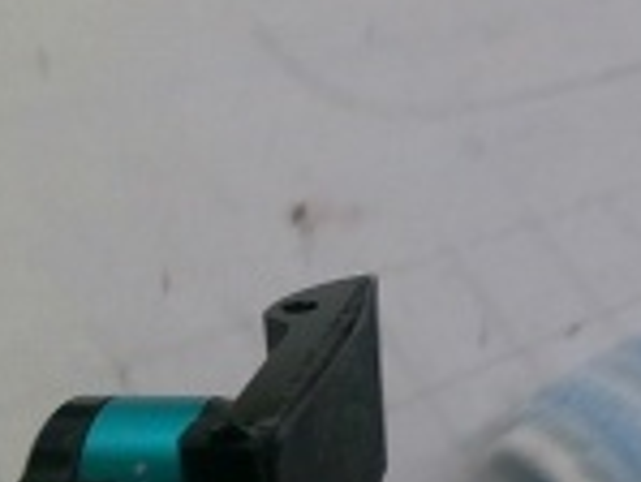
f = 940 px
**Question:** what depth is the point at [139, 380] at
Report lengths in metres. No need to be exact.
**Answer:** 0.15 m.

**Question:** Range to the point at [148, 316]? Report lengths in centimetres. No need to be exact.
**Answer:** 16 cm.

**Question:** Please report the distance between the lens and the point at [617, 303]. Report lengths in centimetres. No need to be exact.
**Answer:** 17 cm.

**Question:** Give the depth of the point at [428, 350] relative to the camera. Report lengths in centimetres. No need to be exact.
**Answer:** 16 cm.

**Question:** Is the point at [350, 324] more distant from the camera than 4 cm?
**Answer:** Yes.

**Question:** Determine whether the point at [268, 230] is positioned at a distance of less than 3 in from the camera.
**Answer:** No.

